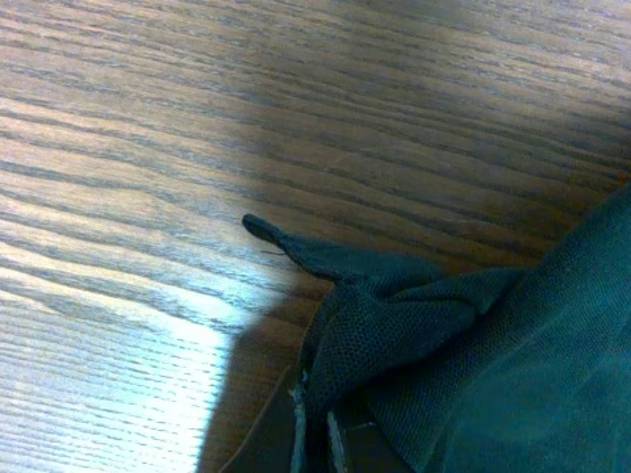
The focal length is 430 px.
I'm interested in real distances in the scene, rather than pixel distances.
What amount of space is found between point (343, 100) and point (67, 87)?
108 millimetres

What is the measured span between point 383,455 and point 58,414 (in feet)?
0.564

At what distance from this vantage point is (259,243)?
0.564 ft

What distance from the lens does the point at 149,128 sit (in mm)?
167

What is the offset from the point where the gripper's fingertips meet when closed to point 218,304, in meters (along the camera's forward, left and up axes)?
(0.079, 0.038, 0.006)

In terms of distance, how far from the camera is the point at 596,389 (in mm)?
184

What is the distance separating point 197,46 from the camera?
0.542 feet

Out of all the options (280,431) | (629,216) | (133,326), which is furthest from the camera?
(133,326)

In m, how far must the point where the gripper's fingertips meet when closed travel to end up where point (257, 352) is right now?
0.085

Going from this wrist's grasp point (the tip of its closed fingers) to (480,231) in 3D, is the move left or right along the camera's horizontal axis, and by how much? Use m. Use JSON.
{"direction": "right", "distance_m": 0.068}

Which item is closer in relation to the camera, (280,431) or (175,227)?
(280,431)

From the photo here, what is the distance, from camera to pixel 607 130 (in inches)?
6.70

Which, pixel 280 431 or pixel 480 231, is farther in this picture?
pixel 480 231

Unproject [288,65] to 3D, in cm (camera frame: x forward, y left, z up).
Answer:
(16.6, 1.1, 6.7)

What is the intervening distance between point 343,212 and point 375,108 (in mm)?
43

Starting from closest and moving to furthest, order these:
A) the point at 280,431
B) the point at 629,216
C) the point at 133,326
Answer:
1. the point at 280,431
2. the point at 629,216
3. the point at 133,326

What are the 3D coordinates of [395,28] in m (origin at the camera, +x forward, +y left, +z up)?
(0.166, -0.031, 0.081)

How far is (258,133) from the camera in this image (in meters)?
0.168

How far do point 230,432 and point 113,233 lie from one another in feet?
0.314

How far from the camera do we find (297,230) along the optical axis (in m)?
0.172

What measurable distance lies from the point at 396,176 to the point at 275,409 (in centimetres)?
11.9

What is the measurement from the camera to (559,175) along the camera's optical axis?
0.171 metres

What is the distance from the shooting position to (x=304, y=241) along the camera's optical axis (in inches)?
6.76

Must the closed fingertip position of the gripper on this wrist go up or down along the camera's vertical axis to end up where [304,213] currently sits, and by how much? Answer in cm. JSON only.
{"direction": "up", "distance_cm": 4.3}

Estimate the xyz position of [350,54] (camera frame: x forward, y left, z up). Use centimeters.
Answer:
(16.6, -1.4, 7.1)

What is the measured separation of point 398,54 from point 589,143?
8.5 centimetres

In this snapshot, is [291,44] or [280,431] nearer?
[280,431]
